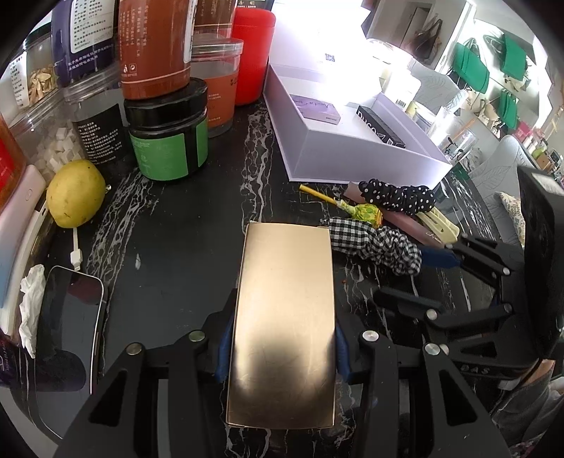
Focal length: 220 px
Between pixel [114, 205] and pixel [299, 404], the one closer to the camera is pixel [299, 404].
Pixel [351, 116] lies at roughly 12.4 in from the camera.
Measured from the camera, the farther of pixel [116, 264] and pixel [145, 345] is pixel [116, 264].
